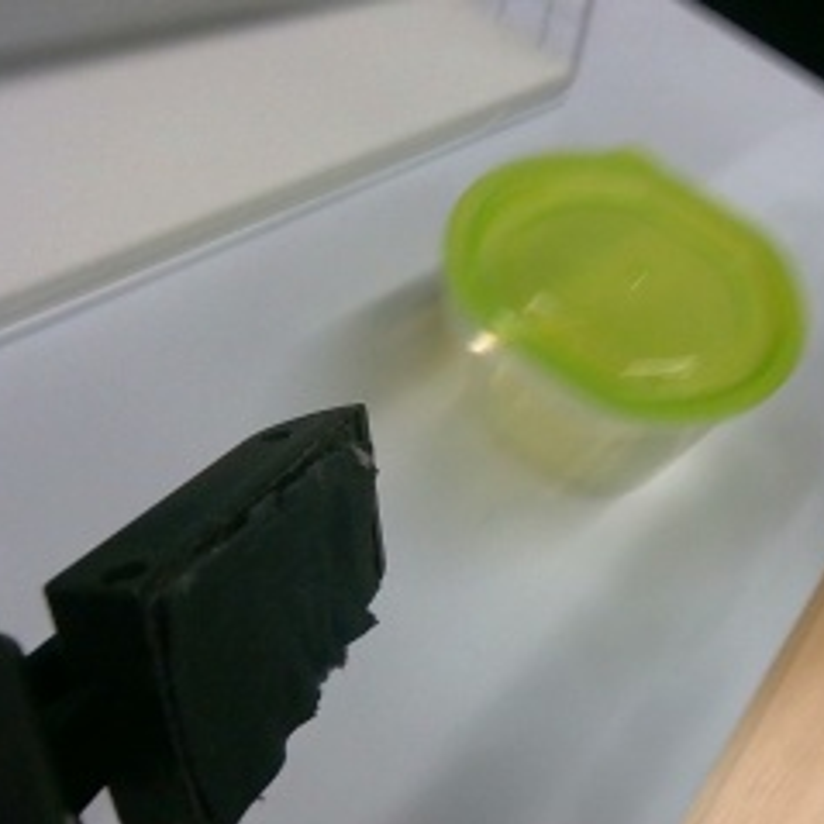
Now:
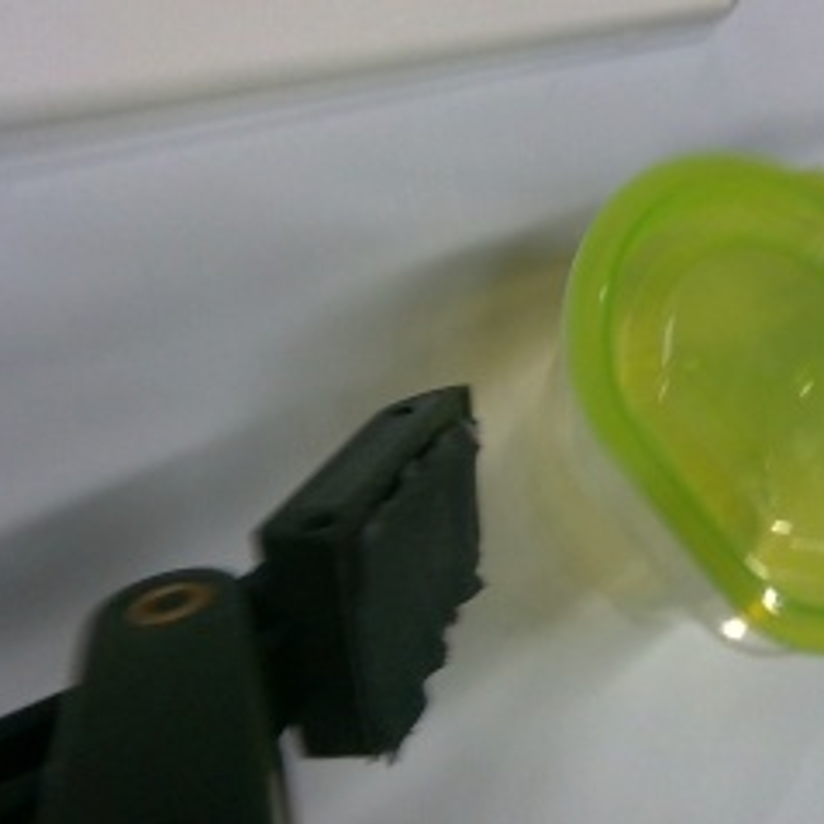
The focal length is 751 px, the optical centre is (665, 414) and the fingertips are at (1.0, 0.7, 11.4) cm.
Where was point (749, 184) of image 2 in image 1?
[562, 170]
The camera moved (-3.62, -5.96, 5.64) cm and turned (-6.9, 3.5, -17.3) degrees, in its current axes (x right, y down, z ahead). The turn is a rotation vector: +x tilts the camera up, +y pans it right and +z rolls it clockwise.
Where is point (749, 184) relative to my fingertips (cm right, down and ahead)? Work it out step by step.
Match in image 1: (562, 170)
Lens distortion: small
With the camera's turn undone = (562, 170) rotated by (6.9, -3.5, 17.3) degrees = (605, 36)
Parallax in y = 36 - 184 = -148 px
Pixels from centre = 36 - 414 = -378 px
Depth = (focal length * move down - pixels from centre * move ahead) / parallax = (751 * (-5.96) - (-378) * 5.64) / (-148) = (-4475.96 - (-2131.92)) / (-148) = -2344.04 / (-148) = 15.8 cm
Right of the camera = (x - centre x) * depth / focal length = (749 - 665) * 15.8 / 751 = 1.8 cm
Down from the camera = (y - centre y) * depth / focal length = (184 - 414) * 15.8 / 751 = -4.8 cm
From the fingertips = (right, down, depth) - fingertips = (1.8, -4.8, 15.8) - (1.0, 0.7, 11.4) = (0.8, -5.5, 4.4) cm
Is that point where the fingertips would close? no
